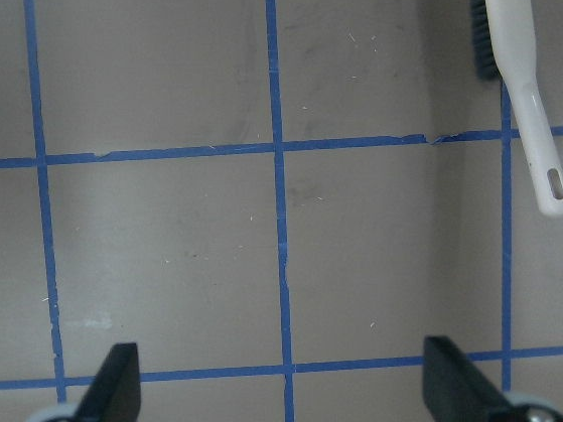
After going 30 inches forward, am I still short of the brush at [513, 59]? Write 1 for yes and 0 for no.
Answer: 0
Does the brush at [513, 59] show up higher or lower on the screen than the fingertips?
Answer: higher
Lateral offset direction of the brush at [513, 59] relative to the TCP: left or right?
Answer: right
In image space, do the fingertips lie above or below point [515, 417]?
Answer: above
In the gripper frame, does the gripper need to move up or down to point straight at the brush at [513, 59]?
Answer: up
